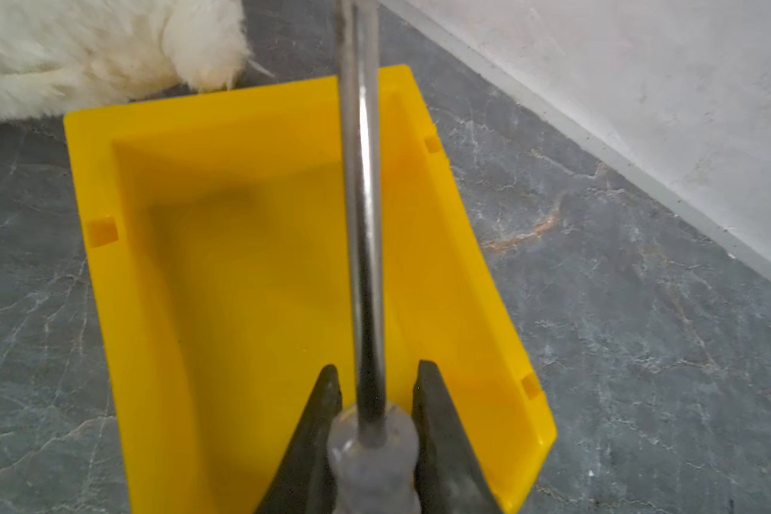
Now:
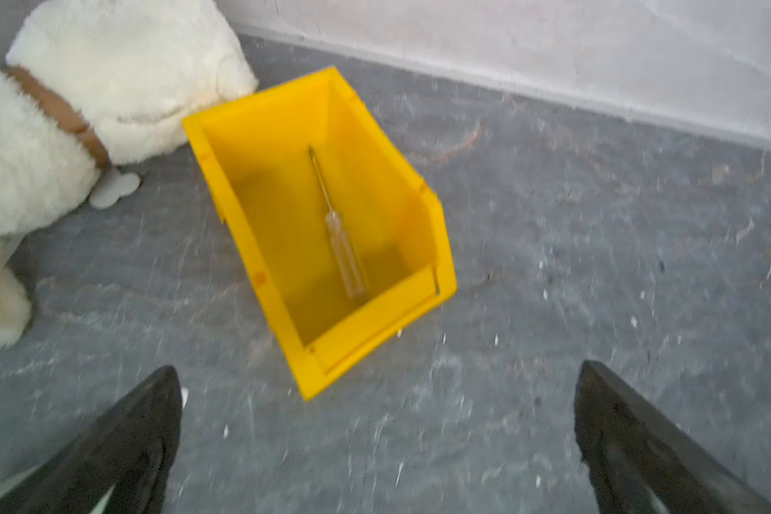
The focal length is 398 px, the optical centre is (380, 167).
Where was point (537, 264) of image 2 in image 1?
[585, 473]
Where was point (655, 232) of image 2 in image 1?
[732, 445]
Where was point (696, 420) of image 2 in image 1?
out of view
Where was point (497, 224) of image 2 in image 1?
[548, 386]
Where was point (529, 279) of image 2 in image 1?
[571, 499]
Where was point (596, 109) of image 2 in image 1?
[696, 225]
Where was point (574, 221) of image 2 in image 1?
[643, 404]
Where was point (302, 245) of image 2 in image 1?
[248, 362]
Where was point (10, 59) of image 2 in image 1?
out of view
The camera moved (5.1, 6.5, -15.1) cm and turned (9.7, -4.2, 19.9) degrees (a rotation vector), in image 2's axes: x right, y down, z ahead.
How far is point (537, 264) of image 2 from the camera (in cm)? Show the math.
Same point in image 1: (585, 473)
Lens distortion: small, but non-square pixels can throw off triangulation
Depth by eye ≈ 33.8 cm
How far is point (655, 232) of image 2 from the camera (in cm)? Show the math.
Same point in image 1: (732, 445)
Lens distortion: small, but non-square pixels can throw off triangulation
Depth by eye ≈ 37.4 cm
